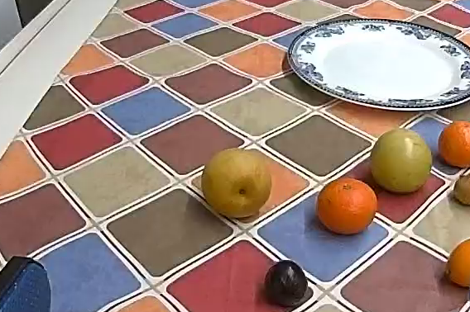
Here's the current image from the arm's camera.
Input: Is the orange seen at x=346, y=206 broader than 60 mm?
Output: no
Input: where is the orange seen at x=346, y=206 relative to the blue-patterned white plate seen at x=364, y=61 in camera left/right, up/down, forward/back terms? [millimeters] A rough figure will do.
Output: 59 mm left / 121 mm down / 224 mm back
